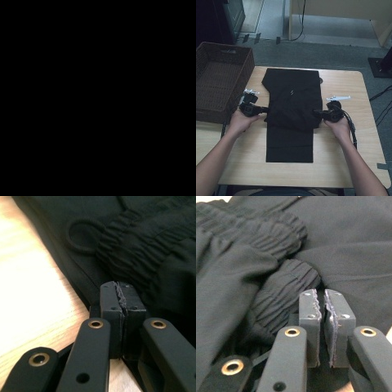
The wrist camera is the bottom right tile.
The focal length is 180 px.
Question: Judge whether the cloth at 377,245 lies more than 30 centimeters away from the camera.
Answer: No.

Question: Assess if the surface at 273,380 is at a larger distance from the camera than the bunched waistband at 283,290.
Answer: No.

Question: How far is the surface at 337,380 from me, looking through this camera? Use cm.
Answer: 9.6

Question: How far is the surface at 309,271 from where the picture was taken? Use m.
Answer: 0.129

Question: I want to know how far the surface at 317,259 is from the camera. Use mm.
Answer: 160

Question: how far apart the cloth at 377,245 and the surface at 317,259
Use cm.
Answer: 5.1

